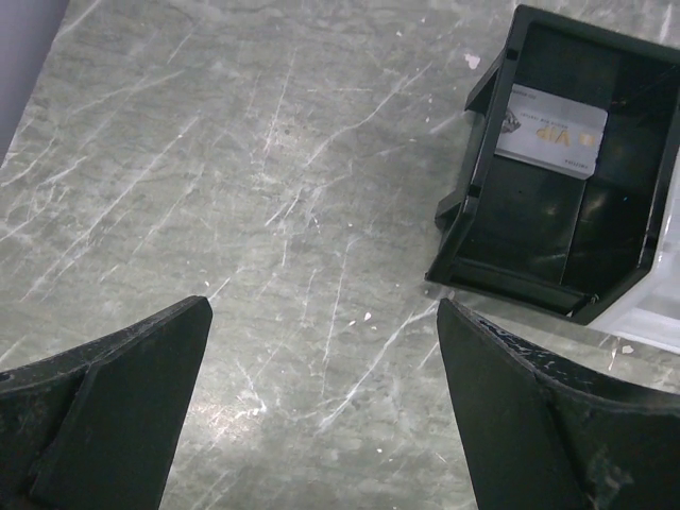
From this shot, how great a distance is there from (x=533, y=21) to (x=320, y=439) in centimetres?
32.2

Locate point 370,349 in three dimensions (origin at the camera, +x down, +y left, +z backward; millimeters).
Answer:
(70, -24, -320)

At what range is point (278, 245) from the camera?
0.324m

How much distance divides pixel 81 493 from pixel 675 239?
30.9cm

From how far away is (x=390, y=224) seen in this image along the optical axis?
32.6cm

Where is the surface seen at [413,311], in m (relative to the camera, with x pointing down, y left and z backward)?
(0.042, -0.058, -0.322)

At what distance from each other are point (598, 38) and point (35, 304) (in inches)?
17.28

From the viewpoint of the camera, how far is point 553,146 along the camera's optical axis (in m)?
0.320

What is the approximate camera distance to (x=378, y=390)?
12.53 inches

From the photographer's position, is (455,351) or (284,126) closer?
(455,351)

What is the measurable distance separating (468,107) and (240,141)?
0.180m

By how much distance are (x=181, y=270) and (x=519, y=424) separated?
283 mm

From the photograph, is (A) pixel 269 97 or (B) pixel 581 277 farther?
(A) pixel 269 97

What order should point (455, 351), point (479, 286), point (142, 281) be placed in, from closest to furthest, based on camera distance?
1. point (455, 351)
2. point (479, 286)
3. point (142, 281)

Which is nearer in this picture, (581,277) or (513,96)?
(581,277)

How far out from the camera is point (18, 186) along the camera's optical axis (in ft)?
1.065

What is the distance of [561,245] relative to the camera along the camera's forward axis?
0.323 meters

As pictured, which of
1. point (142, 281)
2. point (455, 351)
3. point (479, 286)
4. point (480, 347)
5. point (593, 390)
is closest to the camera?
point (593, 390)

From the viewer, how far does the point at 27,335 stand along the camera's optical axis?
1.043 ft

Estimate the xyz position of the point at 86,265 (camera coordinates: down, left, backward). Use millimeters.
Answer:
(6, 197, -321)

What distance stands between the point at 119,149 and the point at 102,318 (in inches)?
5.25

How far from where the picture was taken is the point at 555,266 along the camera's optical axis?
322 millimetres

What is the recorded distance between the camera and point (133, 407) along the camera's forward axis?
3.94 inches
